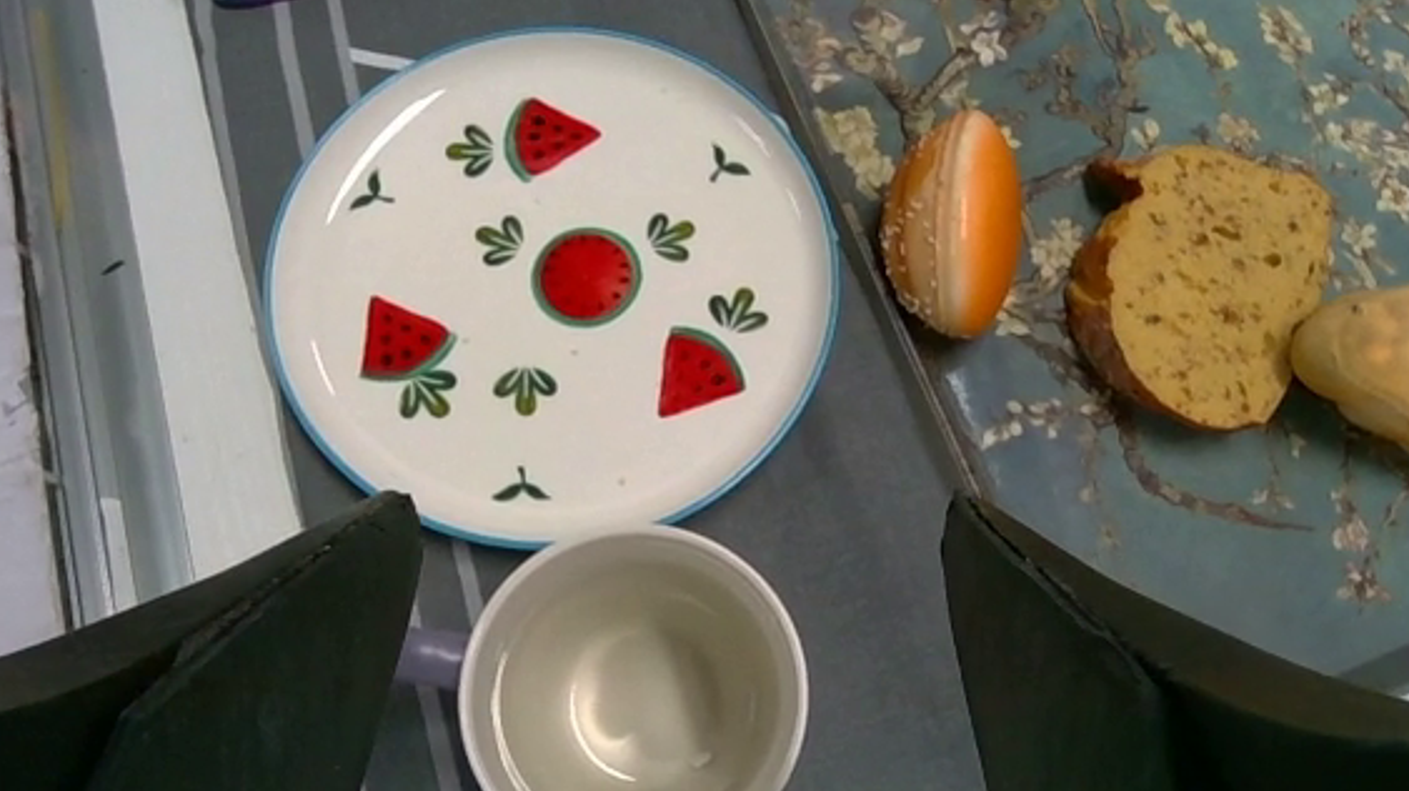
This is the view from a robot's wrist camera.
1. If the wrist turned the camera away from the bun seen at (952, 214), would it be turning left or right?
left
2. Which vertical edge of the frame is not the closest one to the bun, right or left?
left
